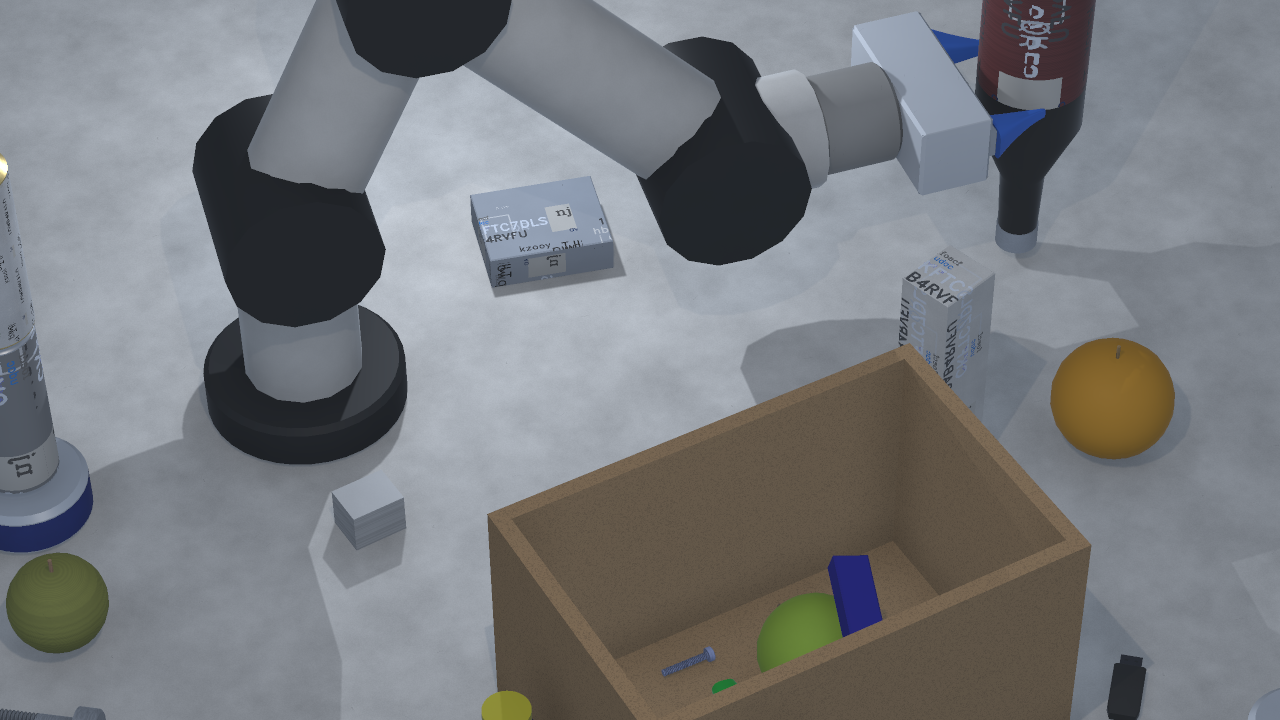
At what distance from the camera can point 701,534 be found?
211.4cm

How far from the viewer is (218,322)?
2.385m

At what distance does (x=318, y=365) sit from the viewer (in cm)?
225.6

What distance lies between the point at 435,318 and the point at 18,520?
1.141 ft

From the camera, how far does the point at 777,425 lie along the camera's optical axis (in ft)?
6.837

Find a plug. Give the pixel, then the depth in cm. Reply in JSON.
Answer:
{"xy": [1126, 689], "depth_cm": 212.2}

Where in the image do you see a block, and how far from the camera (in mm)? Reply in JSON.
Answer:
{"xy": [369, 509], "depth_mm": 2210}

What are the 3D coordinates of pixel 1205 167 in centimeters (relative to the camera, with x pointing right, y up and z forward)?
(42.1, 14.3, 249.7)

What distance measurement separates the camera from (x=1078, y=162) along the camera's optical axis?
250.2 centimetres

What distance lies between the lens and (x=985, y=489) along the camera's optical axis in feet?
6.787

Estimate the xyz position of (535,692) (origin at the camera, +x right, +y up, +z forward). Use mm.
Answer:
(-64, -203, 2054)

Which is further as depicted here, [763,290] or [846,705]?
[763,290]

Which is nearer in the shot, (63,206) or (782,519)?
(782,519)

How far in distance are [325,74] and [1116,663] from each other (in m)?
0.625

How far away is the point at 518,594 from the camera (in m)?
2.014

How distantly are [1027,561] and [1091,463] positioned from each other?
30.9cm

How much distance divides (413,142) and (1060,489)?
1.911ft

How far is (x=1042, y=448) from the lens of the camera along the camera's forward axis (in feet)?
7.504

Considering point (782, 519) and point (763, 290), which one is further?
point (763, 290)
